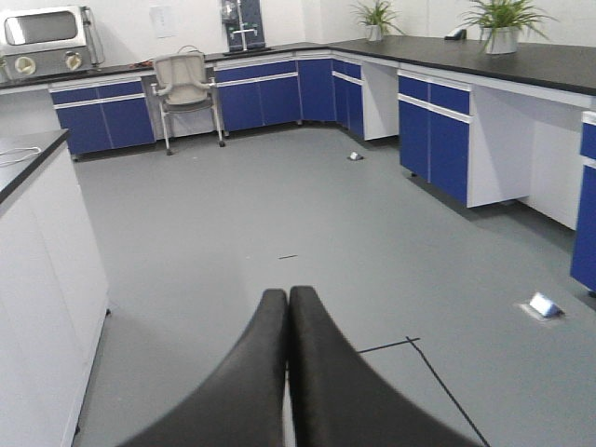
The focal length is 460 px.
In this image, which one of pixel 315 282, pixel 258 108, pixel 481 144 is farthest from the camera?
pixel 258 108

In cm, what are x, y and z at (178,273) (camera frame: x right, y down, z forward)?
(-51.8, 33.7, 219.3)

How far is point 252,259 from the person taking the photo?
7.330 ft

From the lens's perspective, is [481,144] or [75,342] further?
[481,144]

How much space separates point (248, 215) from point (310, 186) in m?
0.538

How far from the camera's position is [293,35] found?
4.978 meters

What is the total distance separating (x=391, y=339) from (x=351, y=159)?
6.780 ft

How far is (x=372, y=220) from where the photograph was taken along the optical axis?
248.2 cm

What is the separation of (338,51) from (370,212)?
189.5 cm

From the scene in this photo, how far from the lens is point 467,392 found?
135.3cm

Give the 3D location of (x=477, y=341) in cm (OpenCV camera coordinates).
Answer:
(63.8, 46.5, 154.6)

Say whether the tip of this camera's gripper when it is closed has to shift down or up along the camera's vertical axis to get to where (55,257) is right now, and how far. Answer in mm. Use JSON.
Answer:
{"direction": "down", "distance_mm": 138}

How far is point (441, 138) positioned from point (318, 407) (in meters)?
2.522

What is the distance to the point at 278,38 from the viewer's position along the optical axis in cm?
495.2

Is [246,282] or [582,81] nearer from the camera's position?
[582,81]

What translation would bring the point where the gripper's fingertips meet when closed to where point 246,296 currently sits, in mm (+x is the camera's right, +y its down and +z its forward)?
(-172, 368, 1823)

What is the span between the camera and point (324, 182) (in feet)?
10.201

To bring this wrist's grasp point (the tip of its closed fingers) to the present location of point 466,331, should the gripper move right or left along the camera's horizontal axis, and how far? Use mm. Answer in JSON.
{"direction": "right", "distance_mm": 619}

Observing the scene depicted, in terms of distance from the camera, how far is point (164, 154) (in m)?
4.299

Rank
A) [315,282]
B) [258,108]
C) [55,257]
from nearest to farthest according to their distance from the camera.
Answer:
[55,257]
[315,282]
[258,108]

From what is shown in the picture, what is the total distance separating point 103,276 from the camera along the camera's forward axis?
1933 mm

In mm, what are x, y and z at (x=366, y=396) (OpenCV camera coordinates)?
(12, 29, 70)

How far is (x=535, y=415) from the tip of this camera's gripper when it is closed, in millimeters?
1428

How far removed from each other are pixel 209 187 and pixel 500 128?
75.51 inches

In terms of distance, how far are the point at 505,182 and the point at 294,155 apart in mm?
1824

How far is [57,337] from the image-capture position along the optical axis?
132.9 centimetres

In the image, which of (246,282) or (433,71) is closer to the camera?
(246,282)
